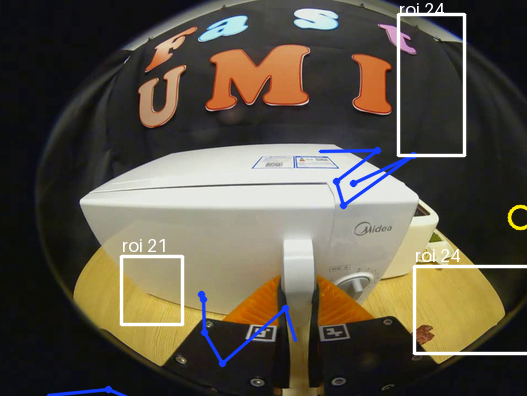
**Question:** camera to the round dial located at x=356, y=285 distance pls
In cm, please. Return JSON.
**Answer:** {"result_cm": 13.1}

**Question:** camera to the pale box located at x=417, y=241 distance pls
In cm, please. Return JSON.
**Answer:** {"result_cm": 20.3}

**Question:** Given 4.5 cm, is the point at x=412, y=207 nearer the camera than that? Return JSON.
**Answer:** {"result": false}

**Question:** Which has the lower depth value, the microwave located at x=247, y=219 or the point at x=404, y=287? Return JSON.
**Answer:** {"result": "microwave located at x=247, y=219"}

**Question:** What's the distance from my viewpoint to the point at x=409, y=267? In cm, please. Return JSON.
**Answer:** {"result_cm": 23.4}

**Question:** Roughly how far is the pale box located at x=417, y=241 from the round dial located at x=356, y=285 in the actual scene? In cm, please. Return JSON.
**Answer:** {"result_cm": 17.8}

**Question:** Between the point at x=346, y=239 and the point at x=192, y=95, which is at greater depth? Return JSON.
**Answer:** {"result": "point at x=192, y=95"}

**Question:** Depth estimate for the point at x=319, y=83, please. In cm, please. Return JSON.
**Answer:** {"result_cm": 44.2}

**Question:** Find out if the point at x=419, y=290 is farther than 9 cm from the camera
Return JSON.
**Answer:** {"result": true}

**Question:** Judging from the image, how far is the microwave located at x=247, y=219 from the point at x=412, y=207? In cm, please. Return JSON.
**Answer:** {"result_cm": 11.9}

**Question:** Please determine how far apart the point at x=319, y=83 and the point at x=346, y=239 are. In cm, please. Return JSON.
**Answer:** {"result_cm": 57.0}

